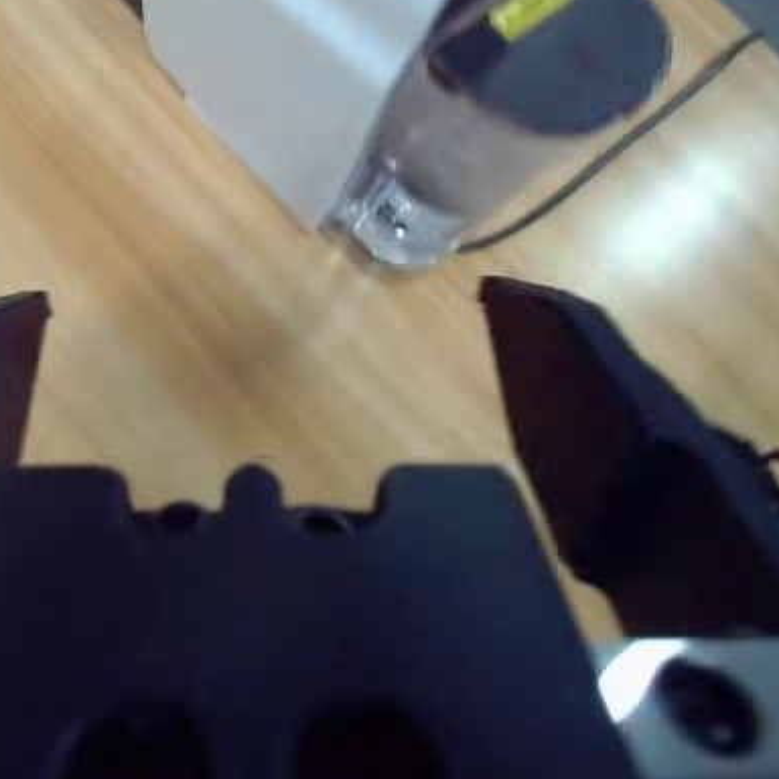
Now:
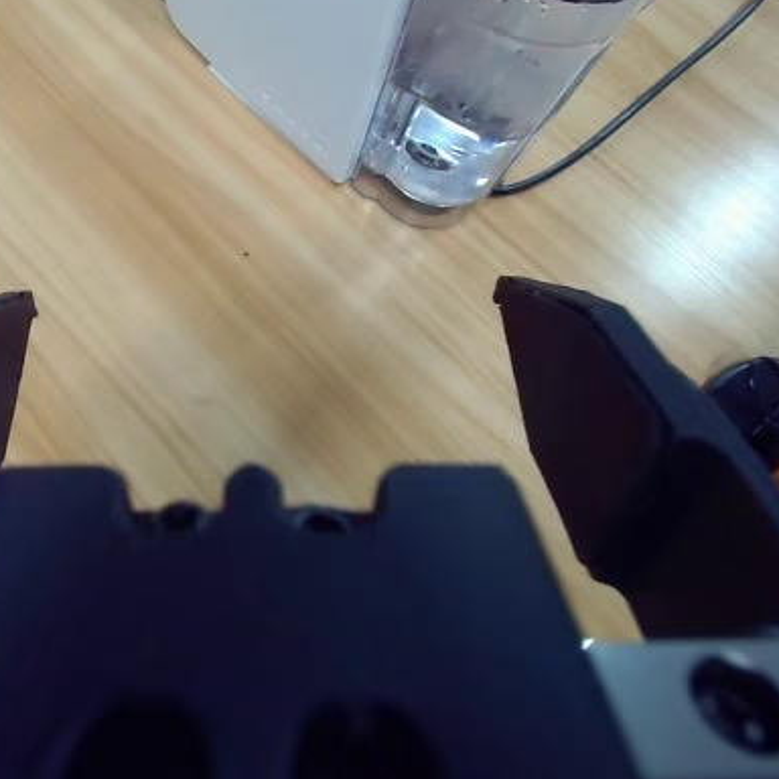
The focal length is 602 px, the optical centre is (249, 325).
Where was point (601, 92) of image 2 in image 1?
hidden
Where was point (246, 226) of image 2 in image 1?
[216, 271]
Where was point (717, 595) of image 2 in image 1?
on the gripper
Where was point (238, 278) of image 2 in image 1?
[206, 326]
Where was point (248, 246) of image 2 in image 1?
[217, 292]
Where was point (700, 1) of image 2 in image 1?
hidden
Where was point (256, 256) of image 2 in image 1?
[225, 303]
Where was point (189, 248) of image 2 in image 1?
[159, 292]
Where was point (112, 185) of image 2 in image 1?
[84, 222]
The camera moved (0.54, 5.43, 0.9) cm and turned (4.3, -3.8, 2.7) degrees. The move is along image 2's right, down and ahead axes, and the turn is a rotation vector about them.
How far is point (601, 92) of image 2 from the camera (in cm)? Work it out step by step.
Same point in image 1: hidden, so can't triangulate
Depth by eye ≈ 41.0 cm
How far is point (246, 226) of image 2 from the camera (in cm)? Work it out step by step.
Same point in image 1: (216, 271)
Lens distortion: small
With the camera's turn undone = (216, 271) rotated by (-4.3, 3.8, -2.7) degrees = (255, 317)
Parallax in y = 317 − 226 = 91 px
Pixels from centre = 317 − 325 = -8 px
Depth = (focal length × move down − pixels from centre × move ahead) ÷ parallax = (602 × 5.43 − (-8) × 0.9) ÷ 91 = (3268.86 − (-7.2)) ÷ 91 = 3276.06 ÷ 91 = 36.0 cm
